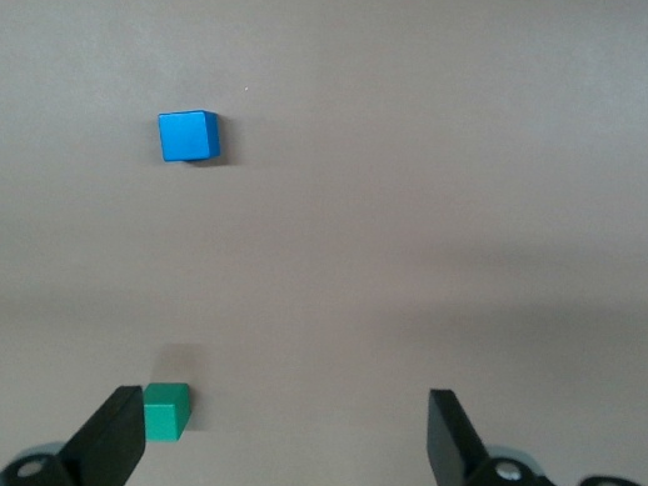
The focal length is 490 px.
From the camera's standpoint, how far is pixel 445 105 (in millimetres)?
527

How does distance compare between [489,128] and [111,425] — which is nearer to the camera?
[111,425]

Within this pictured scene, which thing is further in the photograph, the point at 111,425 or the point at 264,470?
the point at 264,470

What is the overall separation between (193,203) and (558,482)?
581 mm

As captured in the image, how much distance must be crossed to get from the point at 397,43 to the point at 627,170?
0.297m

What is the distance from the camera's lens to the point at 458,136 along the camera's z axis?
1.753 ft

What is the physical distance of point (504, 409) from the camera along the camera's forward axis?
0.608m

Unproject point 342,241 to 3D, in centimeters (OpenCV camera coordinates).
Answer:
(2.1, -0.2, 56.3)

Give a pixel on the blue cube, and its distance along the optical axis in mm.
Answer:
(187, 135), 484 mm

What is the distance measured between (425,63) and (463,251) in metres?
0.217

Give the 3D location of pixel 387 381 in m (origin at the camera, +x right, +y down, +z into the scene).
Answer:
(0.078, 0.171, 0.603)

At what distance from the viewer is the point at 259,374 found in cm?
60.4

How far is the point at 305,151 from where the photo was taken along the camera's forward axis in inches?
21.29

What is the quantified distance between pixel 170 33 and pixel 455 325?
46.6cm

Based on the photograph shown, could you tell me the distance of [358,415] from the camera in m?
0.614

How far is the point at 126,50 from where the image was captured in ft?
1.704

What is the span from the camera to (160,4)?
1.666 feet

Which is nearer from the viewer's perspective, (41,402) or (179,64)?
(179,64)
